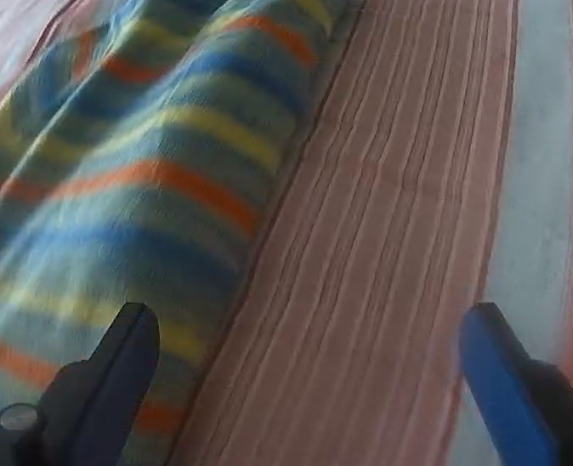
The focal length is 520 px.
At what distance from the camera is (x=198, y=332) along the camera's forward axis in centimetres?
18.1

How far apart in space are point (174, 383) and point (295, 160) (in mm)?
103

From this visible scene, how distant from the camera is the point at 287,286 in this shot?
0.188 meters

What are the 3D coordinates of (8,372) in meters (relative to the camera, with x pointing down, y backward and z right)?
(0.057, -0.182, -0.109)

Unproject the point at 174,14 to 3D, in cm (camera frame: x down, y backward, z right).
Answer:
(-12.5, -28.2, -6.5)

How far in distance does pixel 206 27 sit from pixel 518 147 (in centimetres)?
17.5

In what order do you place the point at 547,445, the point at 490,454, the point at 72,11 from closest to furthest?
the point at 547,445, the point at 490,454, the point at 72,11

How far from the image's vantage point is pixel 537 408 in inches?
3.10

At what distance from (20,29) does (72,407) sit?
460 millimetres

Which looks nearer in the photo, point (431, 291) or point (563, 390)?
point (563, 390)

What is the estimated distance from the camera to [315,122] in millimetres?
227

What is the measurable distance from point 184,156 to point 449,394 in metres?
0.128

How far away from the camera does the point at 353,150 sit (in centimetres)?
20.9

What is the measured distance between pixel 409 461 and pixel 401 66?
16.4 cm

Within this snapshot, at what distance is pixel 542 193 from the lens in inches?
6.61

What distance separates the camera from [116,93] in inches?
10.13

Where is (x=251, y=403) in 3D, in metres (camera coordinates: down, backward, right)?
(0.057, -0.169, -0.012)

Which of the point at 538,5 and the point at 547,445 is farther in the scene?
the point at 538,5

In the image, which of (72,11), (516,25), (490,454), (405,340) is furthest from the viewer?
(72,11)

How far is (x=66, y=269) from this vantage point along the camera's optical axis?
7.56 inches

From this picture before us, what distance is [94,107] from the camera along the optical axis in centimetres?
25.5

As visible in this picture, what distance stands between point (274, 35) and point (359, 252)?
0.357ft

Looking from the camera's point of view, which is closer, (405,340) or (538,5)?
(405,340)
